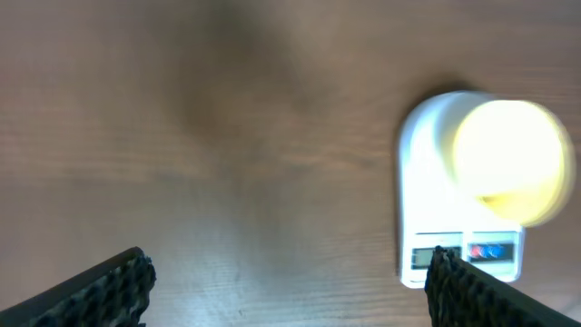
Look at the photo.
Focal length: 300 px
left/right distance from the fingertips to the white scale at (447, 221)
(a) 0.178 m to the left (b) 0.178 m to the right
(b)
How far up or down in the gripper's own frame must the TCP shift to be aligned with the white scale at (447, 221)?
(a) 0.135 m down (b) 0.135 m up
(a)
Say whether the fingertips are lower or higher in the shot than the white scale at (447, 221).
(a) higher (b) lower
(b)
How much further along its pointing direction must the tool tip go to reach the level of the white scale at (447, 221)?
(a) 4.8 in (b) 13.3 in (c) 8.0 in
(c)
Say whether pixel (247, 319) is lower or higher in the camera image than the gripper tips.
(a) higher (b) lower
(b)
